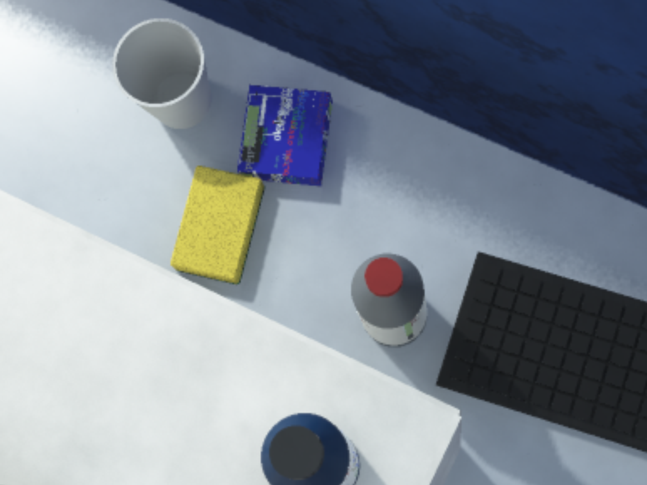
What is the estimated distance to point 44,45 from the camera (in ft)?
4.45

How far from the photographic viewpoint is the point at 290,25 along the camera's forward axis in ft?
4.95

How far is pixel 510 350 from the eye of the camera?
123.0cm

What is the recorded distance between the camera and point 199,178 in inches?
50.54

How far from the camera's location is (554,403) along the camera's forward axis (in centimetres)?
121.6

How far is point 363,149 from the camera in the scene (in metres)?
1.30

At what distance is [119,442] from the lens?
0.92 meters

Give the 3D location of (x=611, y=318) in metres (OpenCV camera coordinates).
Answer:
(0.260, 0.069, 1.228)

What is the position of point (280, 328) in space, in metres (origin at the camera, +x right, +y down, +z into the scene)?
(-0.030, 0.059, 0.921)

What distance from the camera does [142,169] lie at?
1319 mm

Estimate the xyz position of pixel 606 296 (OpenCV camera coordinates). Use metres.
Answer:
(0.257, 0.050, 1.235)

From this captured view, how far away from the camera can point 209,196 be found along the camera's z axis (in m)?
1.28
